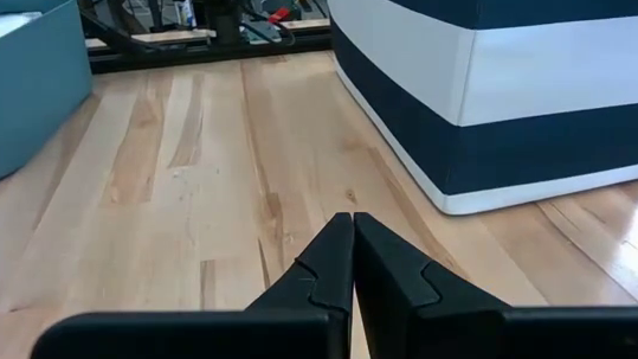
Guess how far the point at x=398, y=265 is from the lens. Approximately 7.3 cm.
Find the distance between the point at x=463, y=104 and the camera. I'd say 23.9 cm.
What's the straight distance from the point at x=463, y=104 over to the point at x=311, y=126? That's roughly 21.6 cm.
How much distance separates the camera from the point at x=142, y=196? Somewhere near 34.2 cm.
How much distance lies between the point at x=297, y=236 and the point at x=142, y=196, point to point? 14.8 cm or so.
